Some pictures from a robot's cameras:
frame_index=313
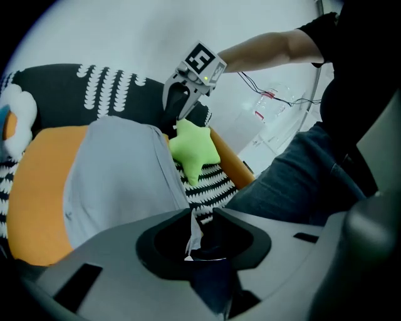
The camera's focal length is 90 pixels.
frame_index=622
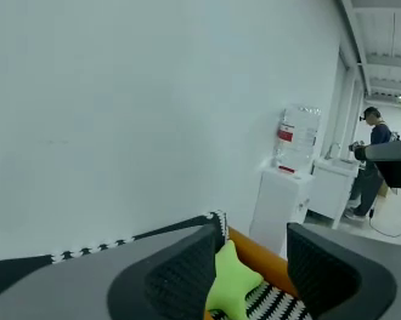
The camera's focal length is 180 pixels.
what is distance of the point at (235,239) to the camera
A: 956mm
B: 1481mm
A: 956mm
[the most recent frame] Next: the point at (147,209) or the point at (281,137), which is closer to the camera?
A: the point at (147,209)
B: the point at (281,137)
A: the point at (147,209)
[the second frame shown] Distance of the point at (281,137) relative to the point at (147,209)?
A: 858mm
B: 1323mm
A: 858mm
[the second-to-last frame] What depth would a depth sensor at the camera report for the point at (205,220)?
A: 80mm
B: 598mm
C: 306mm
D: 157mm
C: 306mm
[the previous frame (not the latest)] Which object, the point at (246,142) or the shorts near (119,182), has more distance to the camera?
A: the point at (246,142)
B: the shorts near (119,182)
A: the point at (246,142)
